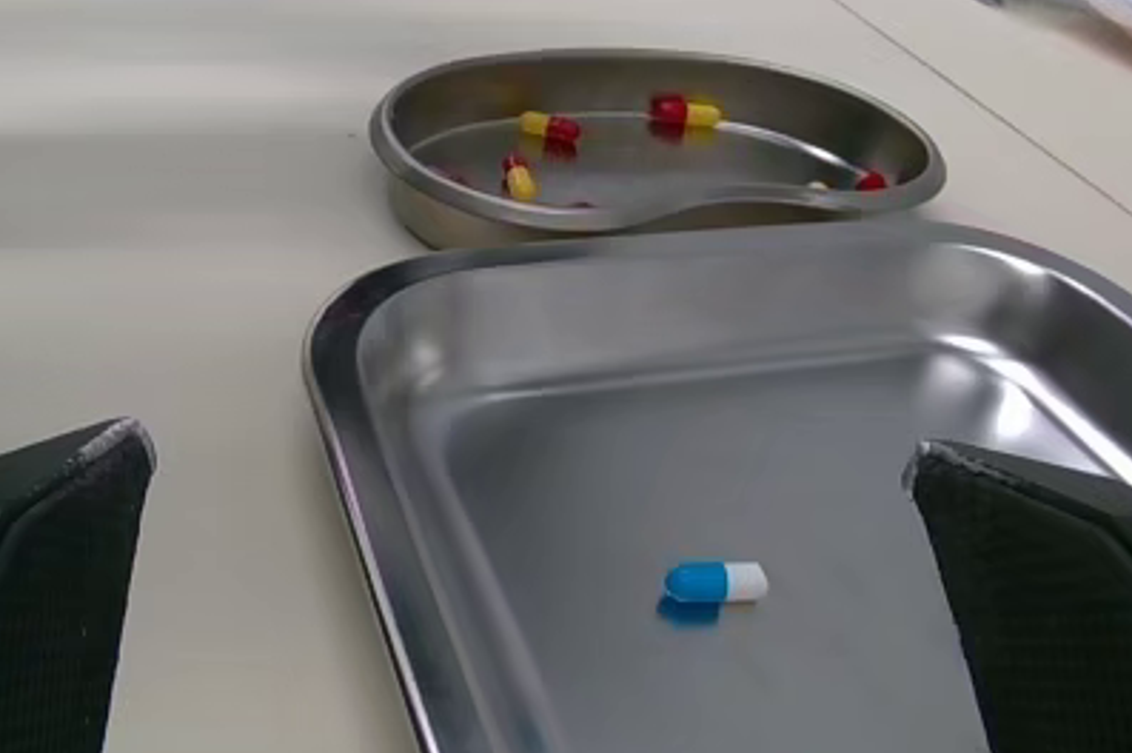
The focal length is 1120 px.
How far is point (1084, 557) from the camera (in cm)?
7.6
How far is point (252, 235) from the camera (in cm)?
33.0
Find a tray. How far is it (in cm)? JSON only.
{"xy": [446, 126], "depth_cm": 36.5}
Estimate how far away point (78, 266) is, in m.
0.31
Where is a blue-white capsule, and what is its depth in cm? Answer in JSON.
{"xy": [708, 583], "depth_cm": 21.7}
